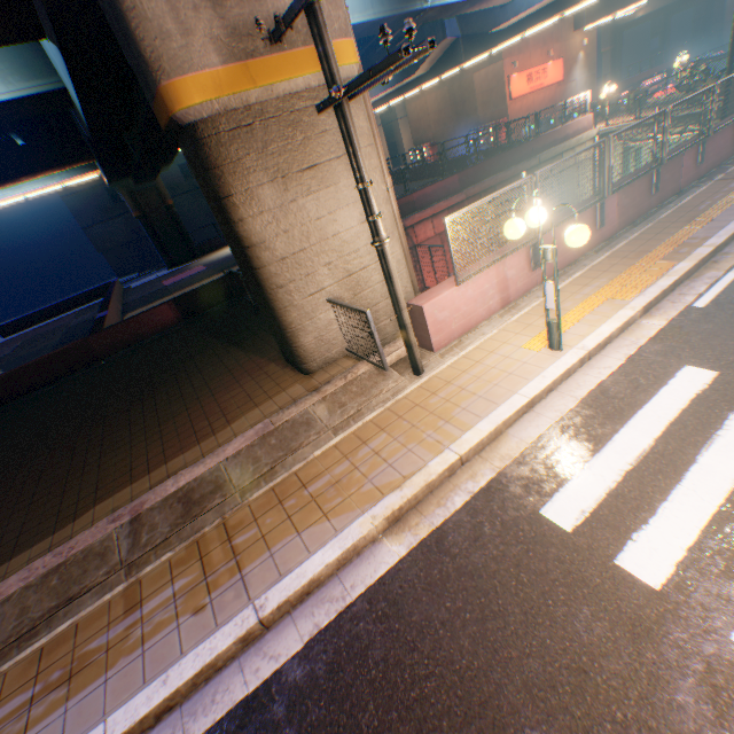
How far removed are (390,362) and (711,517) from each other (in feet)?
15.5

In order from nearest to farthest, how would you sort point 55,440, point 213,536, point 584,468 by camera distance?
1. point 584,468
2. point 213,536
3. point 55,440

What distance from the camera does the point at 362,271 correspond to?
7273 millimetres

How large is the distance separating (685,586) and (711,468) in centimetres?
140

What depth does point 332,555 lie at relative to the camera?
4.02m

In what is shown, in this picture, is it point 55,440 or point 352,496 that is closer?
point 352,496

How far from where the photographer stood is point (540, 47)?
96.8ft

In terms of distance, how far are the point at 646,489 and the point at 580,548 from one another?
1004mm

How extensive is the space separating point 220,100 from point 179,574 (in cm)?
637

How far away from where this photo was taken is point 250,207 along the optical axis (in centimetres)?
589

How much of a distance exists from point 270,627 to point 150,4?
7474mm

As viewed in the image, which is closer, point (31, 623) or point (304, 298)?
point (31, 623)

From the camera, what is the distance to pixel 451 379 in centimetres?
608

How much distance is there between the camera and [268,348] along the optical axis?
9.30 meters

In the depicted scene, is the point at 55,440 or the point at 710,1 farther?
the point at 710,1

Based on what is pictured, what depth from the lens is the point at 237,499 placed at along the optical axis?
5219mm

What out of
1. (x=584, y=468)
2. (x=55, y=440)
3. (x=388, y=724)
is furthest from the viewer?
(x=55, y=440)

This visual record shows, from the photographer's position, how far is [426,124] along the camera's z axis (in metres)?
36.7

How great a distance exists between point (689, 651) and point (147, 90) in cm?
891

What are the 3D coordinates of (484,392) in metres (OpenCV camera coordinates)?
(1.77, 0.39, 5.52)

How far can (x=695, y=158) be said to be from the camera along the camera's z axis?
9.93m

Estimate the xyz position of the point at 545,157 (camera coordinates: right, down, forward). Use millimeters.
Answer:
(10463, -12280, 21531)

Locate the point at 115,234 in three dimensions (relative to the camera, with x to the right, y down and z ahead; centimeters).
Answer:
(-2617, -1377, 3816)
